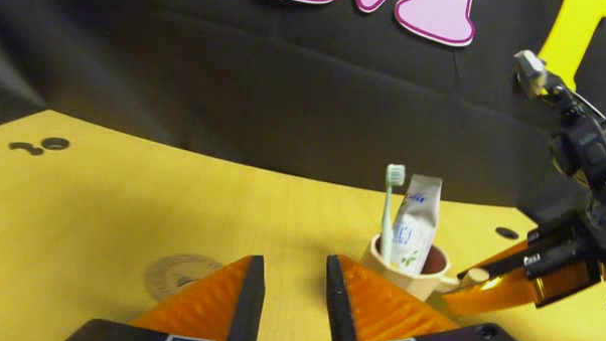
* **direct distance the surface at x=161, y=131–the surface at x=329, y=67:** 33 centimetres
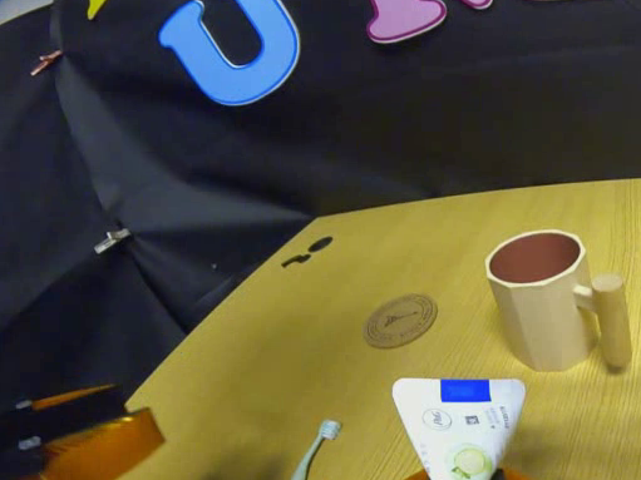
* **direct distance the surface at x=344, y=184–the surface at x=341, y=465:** 60 centimetres
